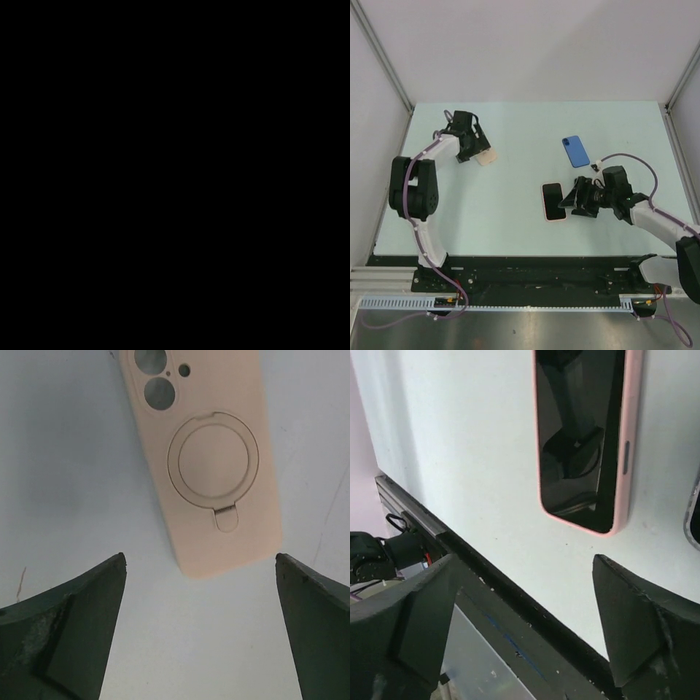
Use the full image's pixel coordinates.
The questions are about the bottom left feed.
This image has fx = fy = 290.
- L/R offset to the phone case at (211, 539): 0.008 metres right
- the phone case at (211, 539) distance along gripper axis: 0.033 metres
